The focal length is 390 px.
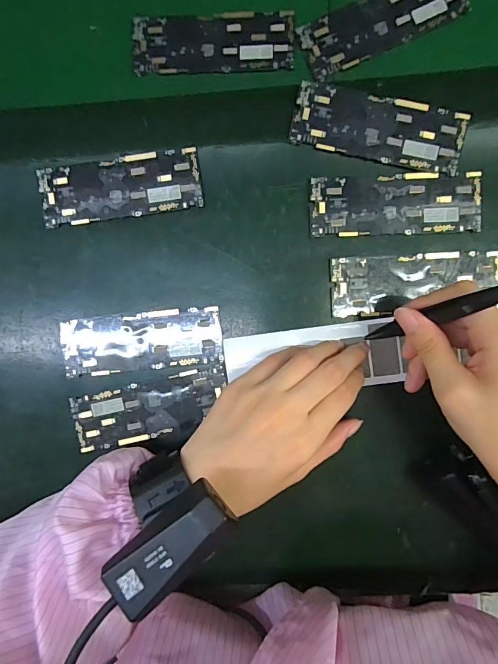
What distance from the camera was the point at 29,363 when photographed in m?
0.310

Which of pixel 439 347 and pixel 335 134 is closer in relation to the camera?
pixel 439 347

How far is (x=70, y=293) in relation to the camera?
30.8cm

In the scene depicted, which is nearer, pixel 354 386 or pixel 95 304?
pixel 354 386

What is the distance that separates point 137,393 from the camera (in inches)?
11.93

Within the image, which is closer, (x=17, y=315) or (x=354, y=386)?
(x=354, y=386)

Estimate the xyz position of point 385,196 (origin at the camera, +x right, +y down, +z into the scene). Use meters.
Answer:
(0.102, -0.101, 0.290)

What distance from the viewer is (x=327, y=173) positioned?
0.290 meters

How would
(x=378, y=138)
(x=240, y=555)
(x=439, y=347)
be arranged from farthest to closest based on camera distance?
(x=240, y=555) > (x=378, y=138) > (x=439, y=347)

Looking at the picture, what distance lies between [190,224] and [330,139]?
0.399 feet

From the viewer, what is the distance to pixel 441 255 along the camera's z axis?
0.290m

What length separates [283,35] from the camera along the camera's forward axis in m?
0.293

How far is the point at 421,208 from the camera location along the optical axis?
288 millimetres

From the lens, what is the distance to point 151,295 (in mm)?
304

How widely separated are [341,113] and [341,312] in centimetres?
14.5

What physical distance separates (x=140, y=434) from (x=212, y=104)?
0.259 m

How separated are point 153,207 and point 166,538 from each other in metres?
0.226

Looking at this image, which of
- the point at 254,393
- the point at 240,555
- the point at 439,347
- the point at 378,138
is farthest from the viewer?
the point at 240,555

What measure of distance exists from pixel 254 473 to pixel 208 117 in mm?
257

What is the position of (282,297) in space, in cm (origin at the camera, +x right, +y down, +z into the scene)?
(2.6, -2.6, 29.9)

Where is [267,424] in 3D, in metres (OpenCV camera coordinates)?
(0.012, 0.058, 0.241)

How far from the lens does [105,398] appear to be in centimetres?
30.4

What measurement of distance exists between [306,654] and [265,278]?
0.761ft
